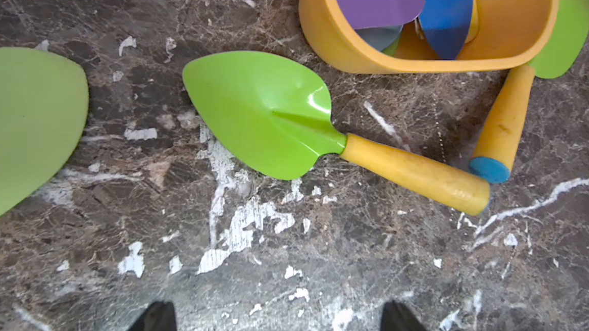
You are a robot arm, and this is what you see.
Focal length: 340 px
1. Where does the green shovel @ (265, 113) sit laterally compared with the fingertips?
left 7 mm
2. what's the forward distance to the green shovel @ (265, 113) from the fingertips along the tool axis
139 mm
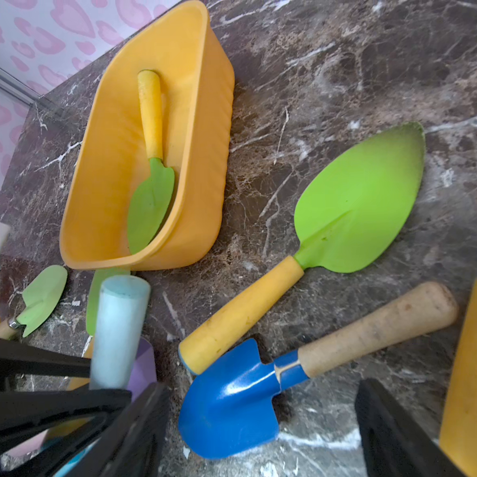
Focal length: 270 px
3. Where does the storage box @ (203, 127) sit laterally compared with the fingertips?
left 46 mm
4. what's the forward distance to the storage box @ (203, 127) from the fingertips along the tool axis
174 mm
